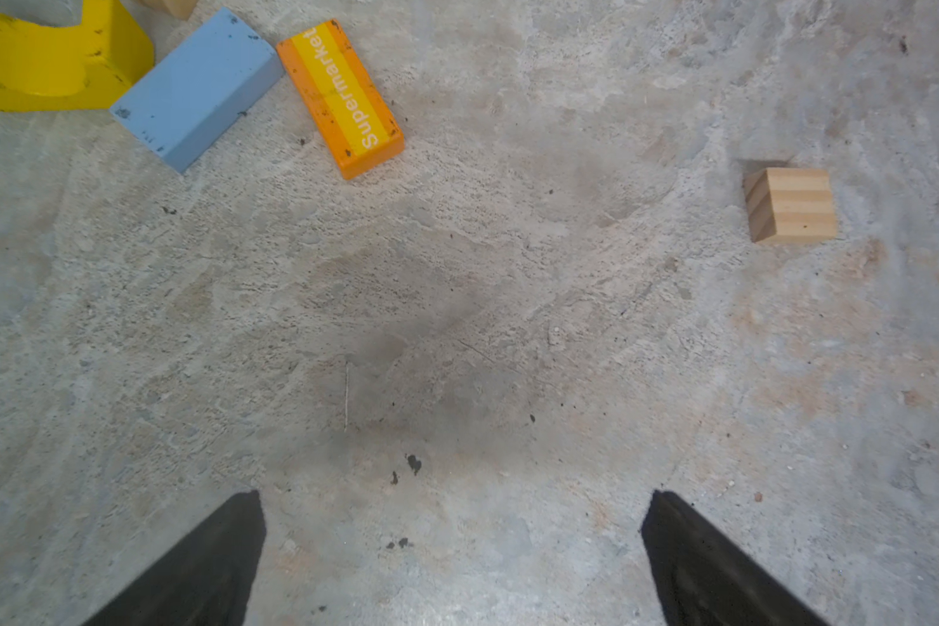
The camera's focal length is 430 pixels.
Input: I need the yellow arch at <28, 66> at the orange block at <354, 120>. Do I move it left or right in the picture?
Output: right
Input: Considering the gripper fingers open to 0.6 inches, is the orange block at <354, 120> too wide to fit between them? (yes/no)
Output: yes
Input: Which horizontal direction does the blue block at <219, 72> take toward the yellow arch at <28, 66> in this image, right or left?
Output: left
